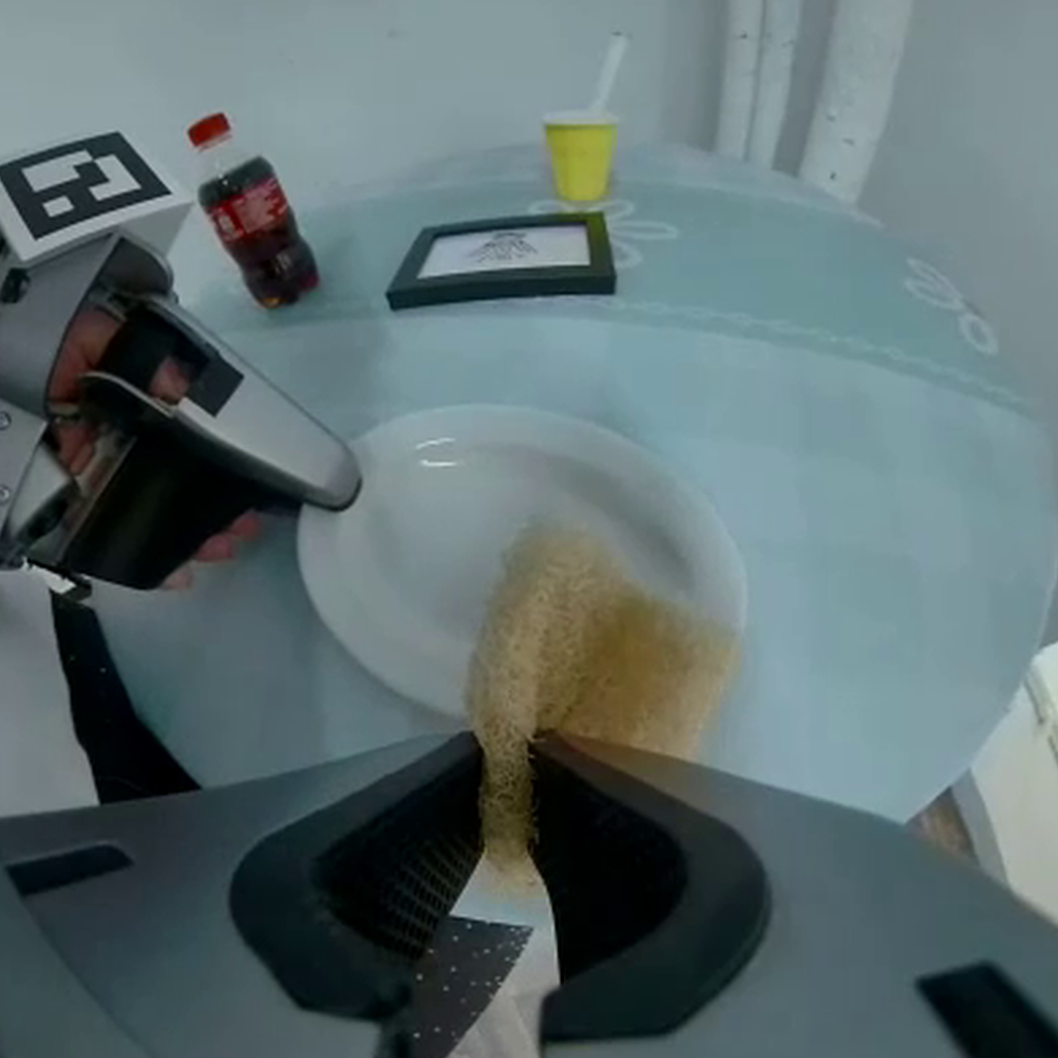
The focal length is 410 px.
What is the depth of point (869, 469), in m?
0.158
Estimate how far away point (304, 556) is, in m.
0.155
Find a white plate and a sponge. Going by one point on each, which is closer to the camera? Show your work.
White plate: pixel (399, 572), depth ≈ 15.9 cm
Sponge: pixel (577, 653), depth ≈ 11.4 cm
Comparison: 11.4 < 15.9
Closer to the camera: sponge
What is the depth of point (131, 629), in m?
0.167
